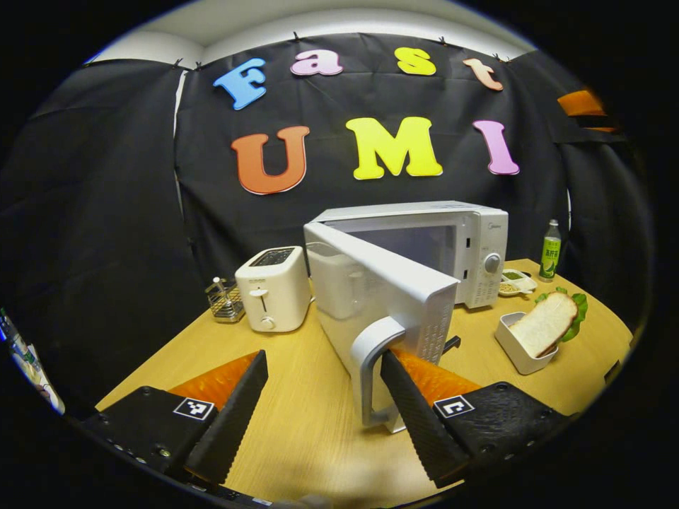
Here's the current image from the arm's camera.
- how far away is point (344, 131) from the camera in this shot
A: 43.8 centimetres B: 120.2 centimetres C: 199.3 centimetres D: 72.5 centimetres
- D
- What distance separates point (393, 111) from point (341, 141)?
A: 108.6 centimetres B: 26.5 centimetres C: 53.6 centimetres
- B
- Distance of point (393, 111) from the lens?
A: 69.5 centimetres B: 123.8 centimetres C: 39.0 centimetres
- A
